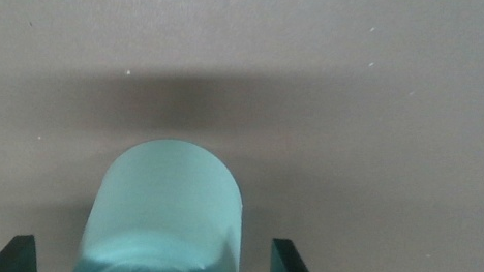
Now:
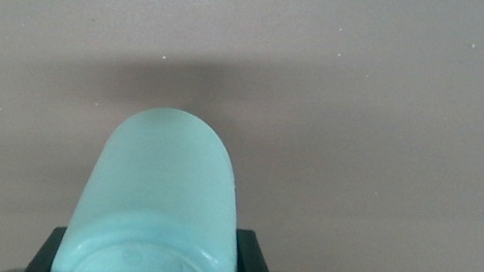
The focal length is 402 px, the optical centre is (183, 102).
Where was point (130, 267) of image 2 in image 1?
moved
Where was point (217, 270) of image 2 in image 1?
moved
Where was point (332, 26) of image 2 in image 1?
[360, 25]
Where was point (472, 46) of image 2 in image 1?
out of view
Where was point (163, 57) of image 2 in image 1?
[128, 72]
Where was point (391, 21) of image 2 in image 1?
[443, 16]
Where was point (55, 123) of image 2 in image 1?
out of view
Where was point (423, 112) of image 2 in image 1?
out of view
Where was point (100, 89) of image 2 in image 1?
[44, 117]
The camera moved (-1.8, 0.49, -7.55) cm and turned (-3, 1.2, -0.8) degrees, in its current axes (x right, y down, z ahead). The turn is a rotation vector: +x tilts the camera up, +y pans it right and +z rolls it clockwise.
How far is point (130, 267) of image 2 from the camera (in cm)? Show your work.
In image 1: it moved, so can't triangulate
Estimated depth ≈ 10.9 cm
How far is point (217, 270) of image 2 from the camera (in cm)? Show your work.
In image 1: it moved, so can't triangulate
Estimated depth ≈ 11.0 cm
